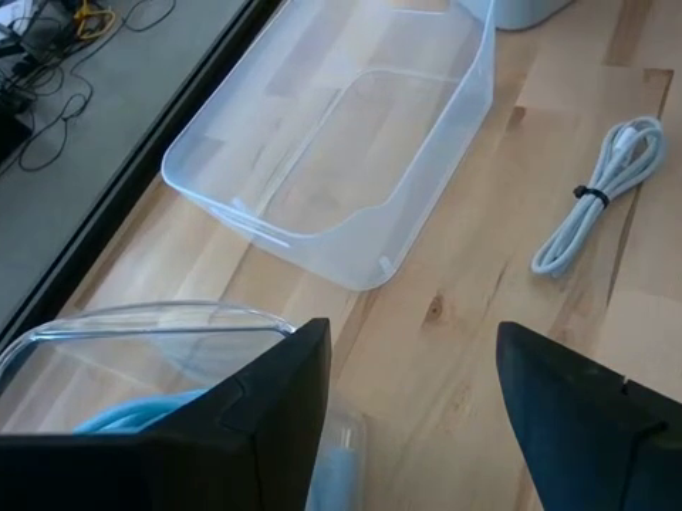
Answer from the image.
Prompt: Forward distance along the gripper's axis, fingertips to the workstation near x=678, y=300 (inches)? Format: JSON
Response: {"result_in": 4}

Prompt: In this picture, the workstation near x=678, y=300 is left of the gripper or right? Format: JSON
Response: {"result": "right"}

